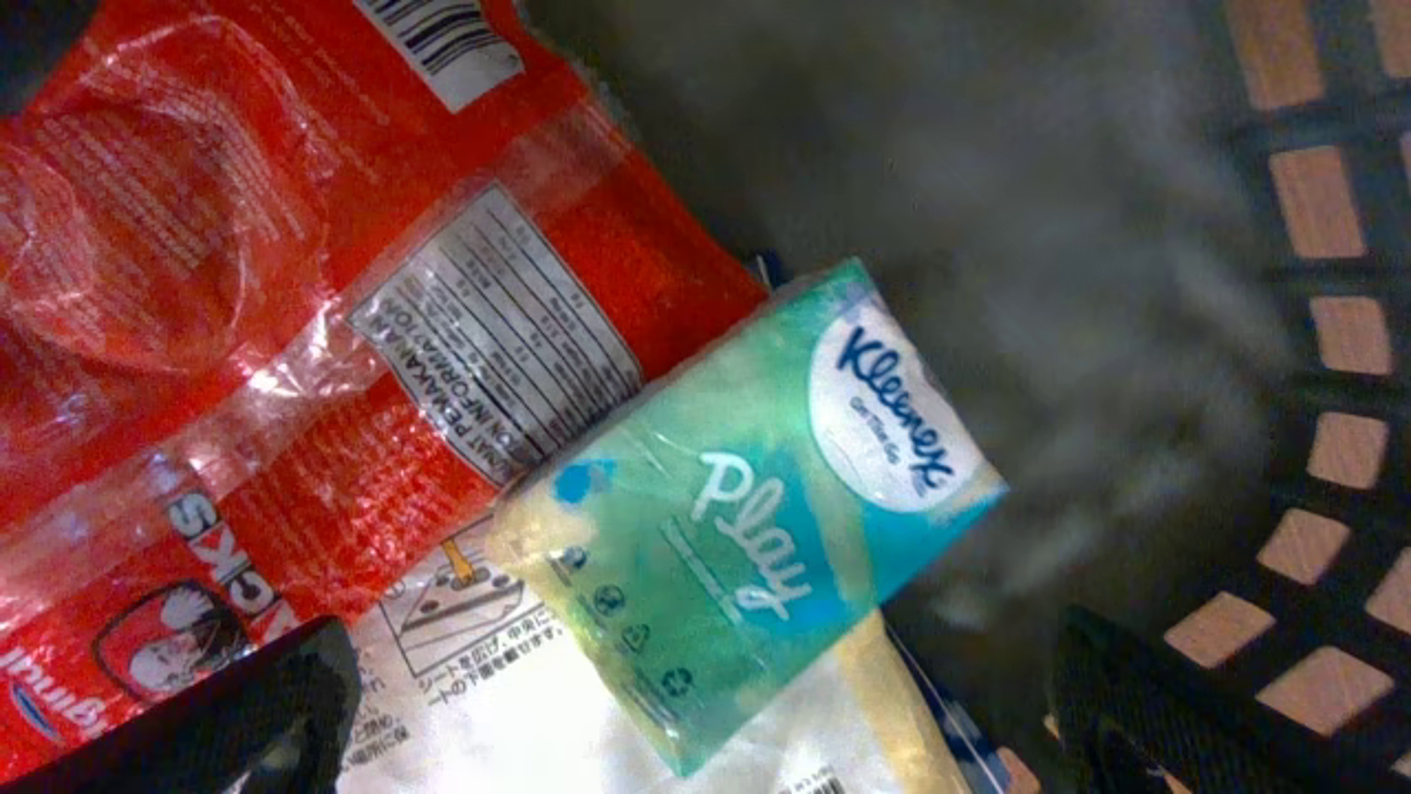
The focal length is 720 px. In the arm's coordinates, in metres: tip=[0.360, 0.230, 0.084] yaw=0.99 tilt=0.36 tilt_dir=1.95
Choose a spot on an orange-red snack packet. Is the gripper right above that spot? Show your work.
Orange-red snack packet: pixel (360, 265)
Where the gripper would land: (682, 604)
Offset right in the picture ≈ -0.045 m
Offset up in the picture ≈ 0.051 m
Picture right, in the arm's axes = (cos(yaw), sin(yaw)) = (cos(0.99), sin(0.99)) = (0.549, 0.836)
Picture up, in the arm's axes = (-sin(yaw), cos(yaw)) = (-0.836, 0.549)
Move = offset right * picture right + offset up * picture up = -0.045 * (0.549, 0.836) + 0.051 * (-0.836, 0.549) = (-0.067, -0.010) m
Goal = tip + move = (0.360, 0.230) + (-0.067, -0.010) = (0.293, 0.220) m
Length of the move = sqrt((-0.067)^2 + (-0.010)^2) = 0.068 m
Lined up (within 0.02 m)? 0.068 >= 0.02, so no
